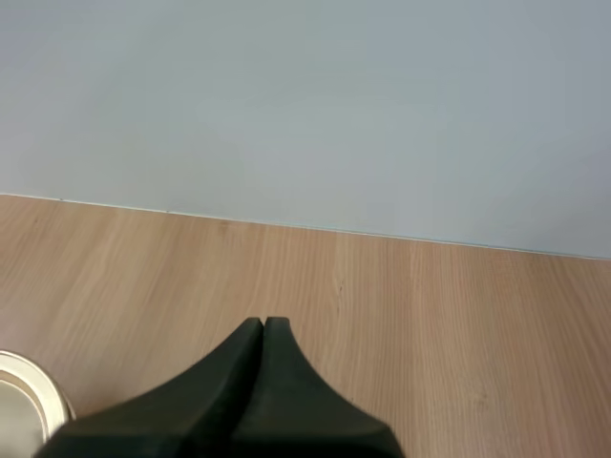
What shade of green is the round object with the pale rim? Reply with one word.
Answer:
Silver
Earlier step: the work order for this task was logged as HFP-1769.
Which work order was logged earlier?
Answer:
HFP-1769
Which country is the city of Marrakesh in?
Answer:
Morocco
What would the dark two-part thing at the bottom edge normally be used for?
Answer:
Gripping and picking up objects
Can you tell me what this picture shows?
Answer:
A wood-grain surface meets a plain pale grey-blue area, with dark gripper fingers at the bottom and part of a round metallic-looking object in the lower left corner.
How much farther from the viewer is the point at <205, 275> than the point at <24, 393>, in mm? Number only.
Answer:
141
